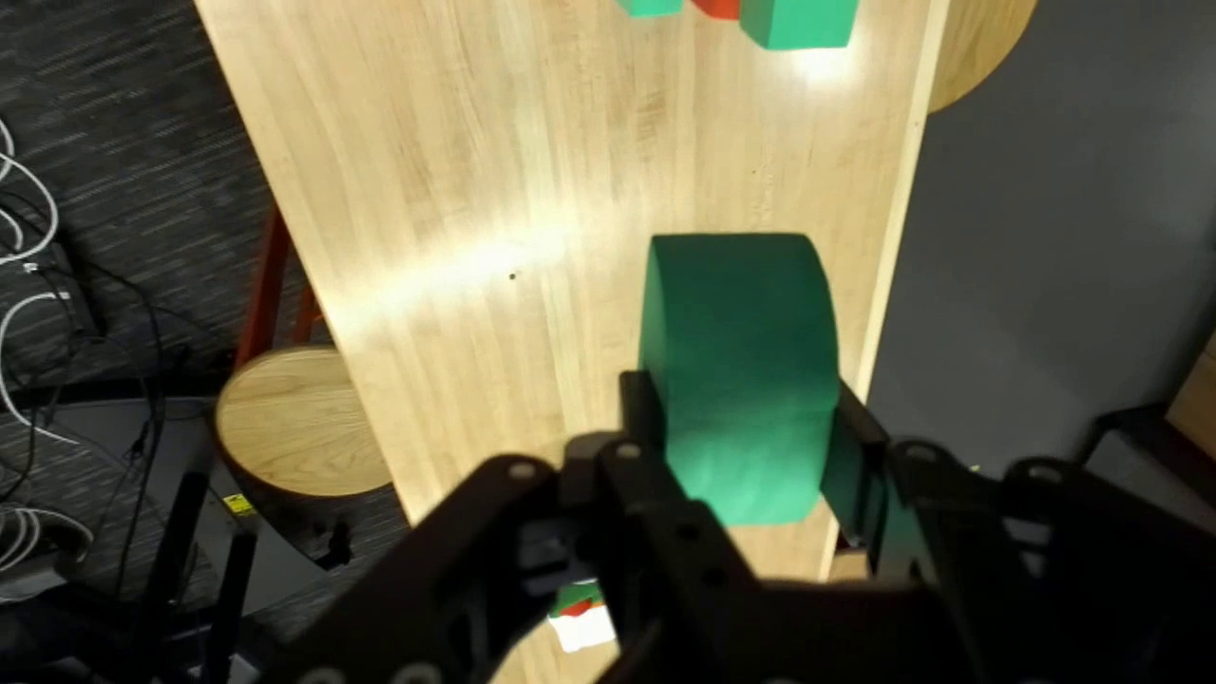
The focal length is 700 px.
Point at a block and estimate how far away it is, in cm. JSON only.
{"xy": [746, 351], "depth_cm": 14.4}
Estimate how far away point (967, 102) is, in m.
1.81
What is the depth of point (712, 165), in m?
0.66
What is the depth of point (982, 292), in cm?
226.1
